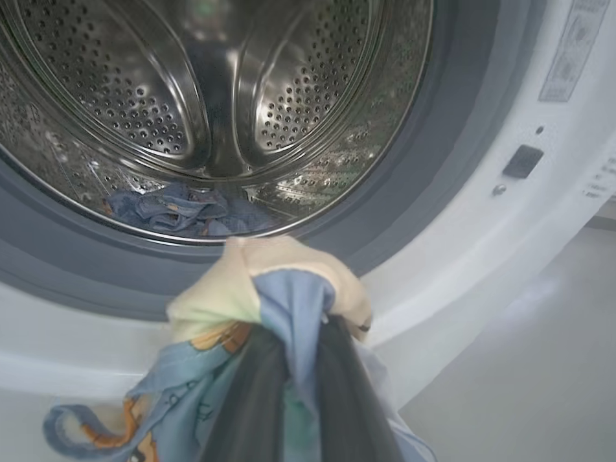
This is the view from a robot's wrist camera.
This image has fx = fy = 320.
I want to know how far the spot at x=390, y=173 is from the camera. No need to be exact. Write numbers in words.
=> ten inches
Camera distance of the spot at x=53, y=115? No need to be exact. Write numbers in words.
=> seventeen inches
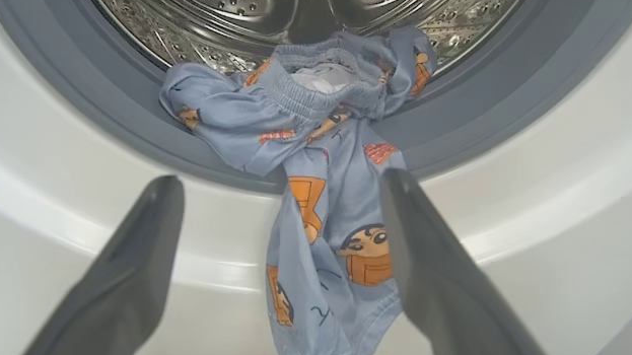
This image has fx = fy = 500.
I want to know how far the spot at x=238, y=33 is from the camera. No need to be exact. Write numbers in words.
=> twenty-five inches
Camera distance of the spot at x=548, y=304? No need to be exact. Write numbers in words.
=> fifteen inches
